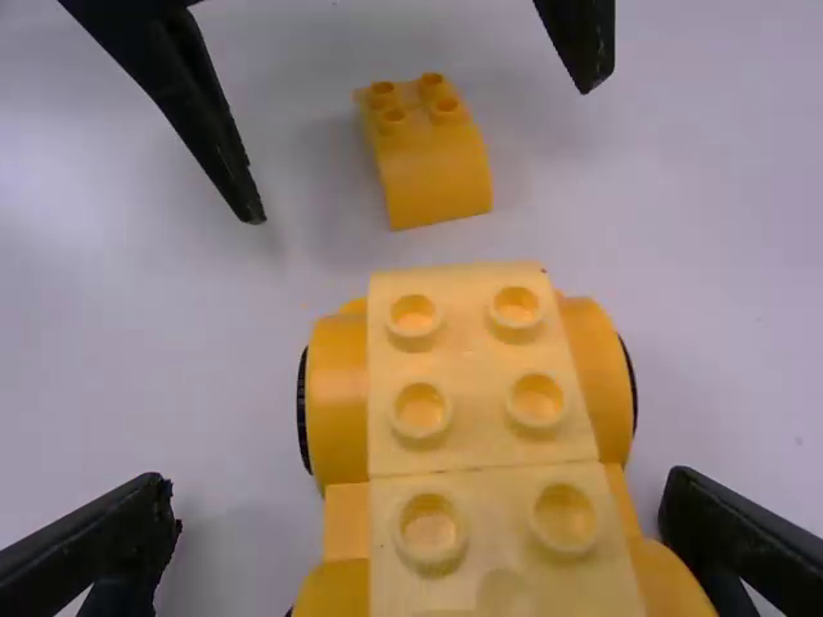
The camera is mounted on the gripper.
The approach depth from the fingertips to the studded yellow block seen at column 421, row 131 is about 3.5 inches.
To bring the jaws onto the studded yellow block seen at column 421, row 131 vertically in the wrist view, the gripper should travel 2.2 inches up.
